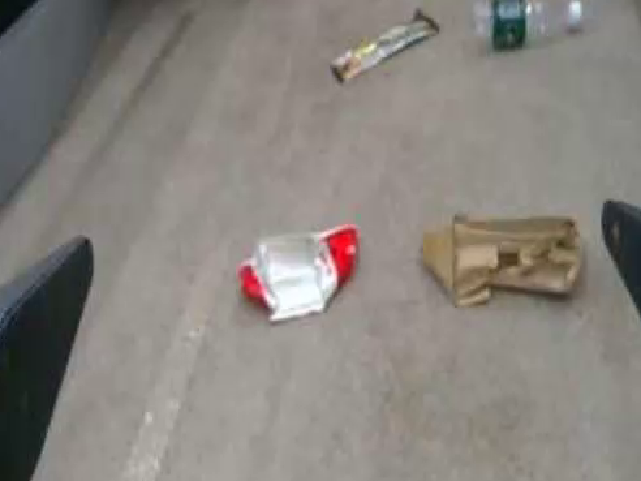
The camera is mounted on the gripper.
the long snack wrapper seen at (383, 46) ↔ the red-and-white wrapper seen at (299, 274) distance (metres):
0.50
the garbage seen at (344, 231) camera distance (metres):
0.84
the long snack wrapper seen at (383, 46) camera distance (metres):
1.20
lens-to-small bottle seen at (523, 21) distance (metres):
1.06
